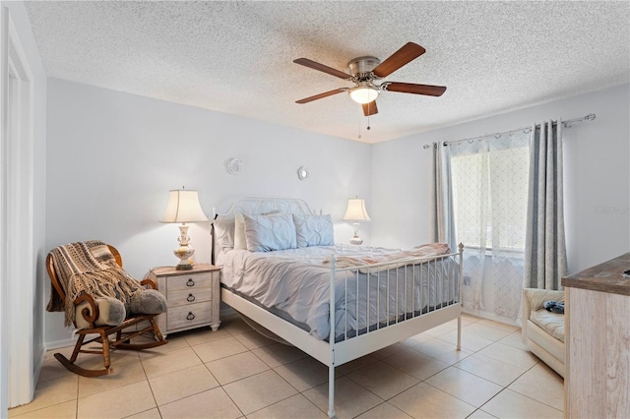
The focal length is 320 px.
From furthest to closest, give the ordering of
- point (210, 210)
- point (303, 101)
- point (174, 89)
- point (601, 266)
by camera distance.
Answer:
point (210, 210), point (174, 89), point (303, 101), point (601, 266)

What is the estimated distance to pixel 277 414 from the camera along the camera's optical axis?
6.45 feet

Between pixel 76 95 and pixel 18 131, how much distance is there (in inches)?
44.6

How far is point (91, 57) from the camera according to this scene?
2.51 meters

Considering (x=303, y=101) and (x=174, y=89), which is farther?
(x=174, y=89)

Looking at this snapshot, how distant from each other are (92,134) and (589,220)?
16.0 feet

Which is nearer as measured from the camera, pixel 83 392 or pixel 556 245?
pixel 83 392

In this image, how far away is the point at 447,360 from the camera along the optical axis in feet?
8.91

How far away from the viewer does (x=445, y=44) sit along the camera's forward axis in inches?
88.9

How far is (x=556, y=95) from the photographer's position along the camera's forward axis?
3.22 m

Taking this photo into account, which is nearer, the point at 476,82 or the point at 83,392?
the point at 83,392

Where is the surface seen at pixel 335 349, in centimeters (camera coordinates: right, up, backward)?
(13, -88, -199)

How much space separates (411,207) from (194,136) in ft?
10.3

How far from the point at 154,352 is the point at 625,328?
3.14 meters

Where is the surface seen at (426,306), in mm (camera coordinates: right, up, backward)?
(909, -789, -2592)

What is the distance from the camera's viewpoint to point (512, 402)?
2107 mm

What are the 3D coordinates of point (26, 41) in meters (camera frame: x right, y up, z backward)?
(-1.82, 1.06, -2.01)

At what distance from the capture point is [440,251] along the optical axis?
2.76 m

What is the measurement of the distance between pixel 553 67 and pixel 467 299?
2738 mm

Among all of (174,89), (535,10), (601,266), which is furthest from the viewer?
(174,89)

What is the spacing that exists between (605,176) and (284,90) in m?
3.16

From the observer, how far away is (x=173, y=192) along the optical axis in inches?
128

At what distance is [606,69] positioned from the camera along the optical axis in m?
2.64
